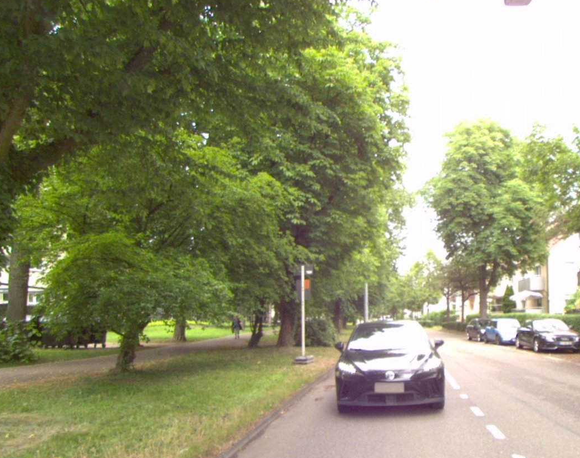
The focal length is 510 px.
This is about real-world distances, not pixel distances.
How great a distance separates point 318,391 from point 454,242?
3093cm

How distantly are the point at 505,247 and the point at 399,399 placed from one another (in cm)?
2865

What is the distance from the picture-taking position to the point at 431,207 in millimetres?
38260

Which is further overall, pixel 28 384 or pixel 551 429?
pixel 28 384

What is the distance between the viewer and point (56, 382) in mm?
12242

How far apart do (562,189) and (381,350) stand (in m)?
7.04

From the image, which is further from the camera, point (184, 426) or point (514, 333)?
point (514, 333)

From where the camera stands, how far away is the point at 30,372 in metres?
14.4

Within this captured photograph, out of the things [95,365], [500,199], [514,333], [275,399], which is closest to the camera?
[275,399]

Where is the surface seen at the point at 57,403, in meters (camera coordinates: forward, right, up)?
(9.19, -3.92, -3.05)

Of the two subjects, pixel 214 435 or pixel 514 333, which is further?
pixel 514 333

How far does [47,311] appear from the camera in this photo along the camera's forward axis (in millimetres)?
8389

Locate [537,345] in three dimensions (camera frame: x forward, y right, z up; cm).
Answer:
(1858, 1004, -457)

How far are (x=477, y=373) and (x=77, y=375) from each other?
10641mm

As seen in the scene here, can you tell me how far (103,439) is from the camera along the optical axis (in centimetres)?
619

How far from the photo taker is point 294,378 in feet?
40.2

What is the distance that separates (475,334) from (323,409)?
23.3 meters

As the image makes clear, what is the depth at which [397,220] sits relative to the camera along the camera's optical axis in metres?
53.0

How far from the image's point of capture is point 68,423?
23.1 ft

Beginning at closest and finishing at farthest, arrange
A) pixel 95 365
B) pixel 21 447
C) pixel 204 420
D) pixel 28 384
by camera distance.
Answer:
pixel 21 447 < pixel 204 420 < pixel 28 384 < pixel 95 365

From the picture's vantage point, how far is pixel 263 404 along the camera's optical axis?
8827 mm

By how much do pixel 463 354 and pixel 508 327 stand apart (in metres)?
7.57

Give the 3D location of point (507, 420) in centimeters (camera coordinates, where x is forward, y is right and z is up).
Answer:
(718, 344, -297)
